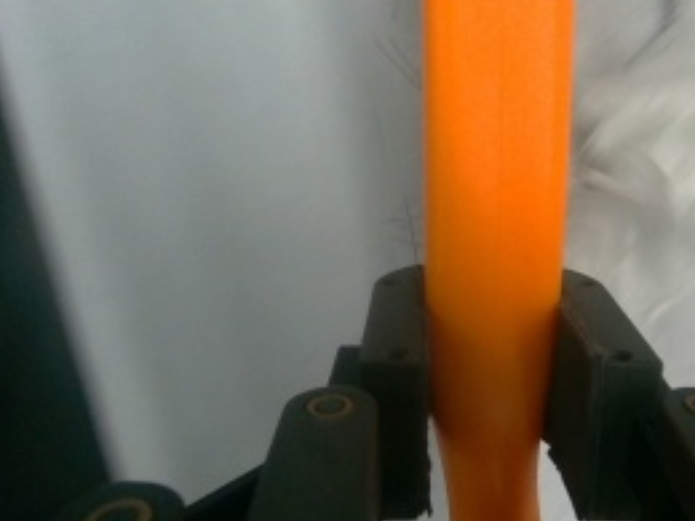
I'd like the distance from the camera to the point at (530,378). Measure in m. 0.087 m
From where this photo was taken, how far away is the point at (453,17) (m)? 0.079 m
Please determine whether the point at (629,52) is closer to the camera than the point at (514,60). No
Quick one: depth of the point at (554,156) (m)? 0.082 m
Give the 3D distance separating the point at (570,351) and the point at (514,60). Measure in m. 0.042 m
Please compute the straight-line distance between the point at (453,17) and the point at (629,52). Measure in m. 0.093 m
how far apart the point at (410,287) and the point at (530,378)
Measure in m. 0.027 m
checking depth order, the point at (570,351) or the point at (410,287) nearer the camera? The point at (570,351)
